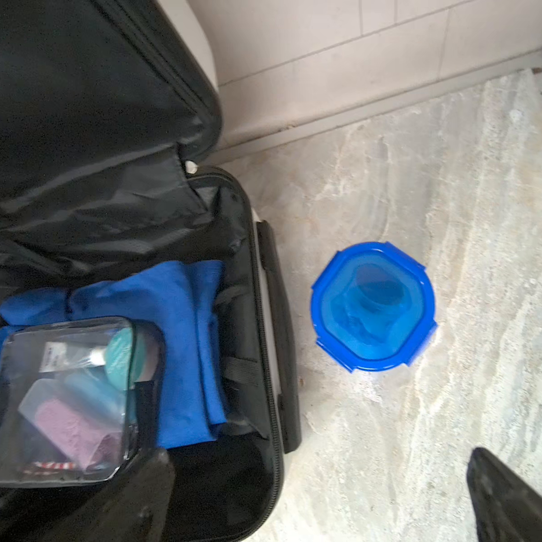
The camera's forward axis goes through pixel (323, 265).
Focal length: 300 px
> Work out the vector from the gripper's fingertips to the blue lid, giving x, y, z in centimeters along the camera axes x forward, y left, z up.
(11.7, -3.4, 1.8)
> Determine the vector, in centimeters, from the camera's origin to the luggage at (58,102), with components along x forward, y left, z up.
(26.0, 21.7, 15.2)
